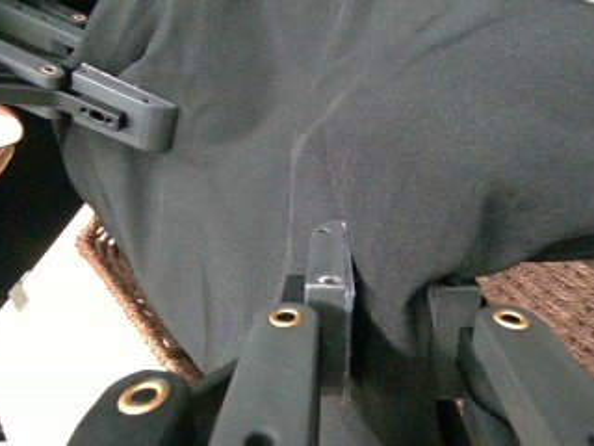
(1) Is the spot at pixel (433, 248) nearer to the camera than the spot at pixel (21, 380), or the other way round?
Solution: The spot at pixel (433, 248), it seems.
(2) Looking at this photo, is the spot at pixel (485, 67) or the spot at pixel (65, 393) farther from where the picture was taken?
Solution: The spot at pixel (65, 393) is further.
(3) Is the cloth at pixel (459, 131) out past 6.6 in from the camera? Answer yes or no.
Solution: no
